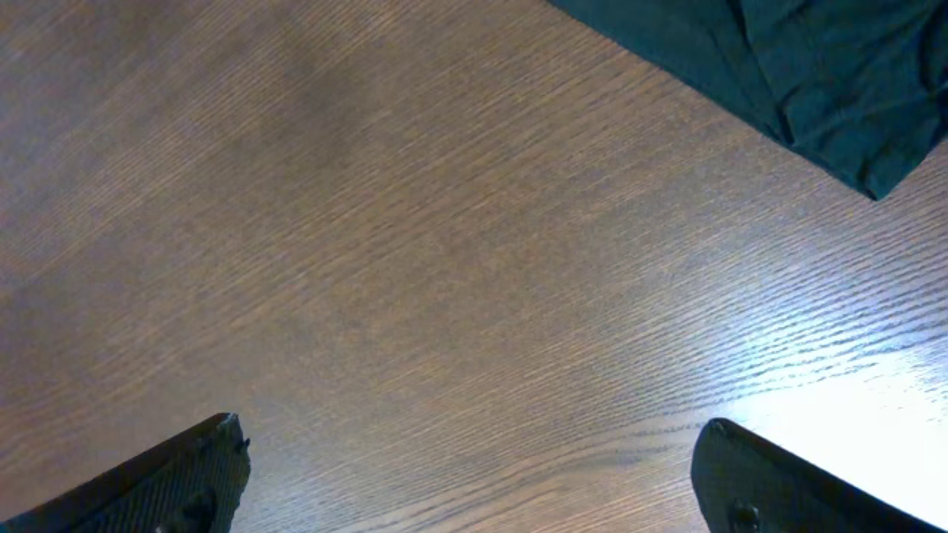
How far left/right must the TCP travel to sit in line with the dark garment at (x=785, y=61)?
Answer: right: 14.9 centimeters
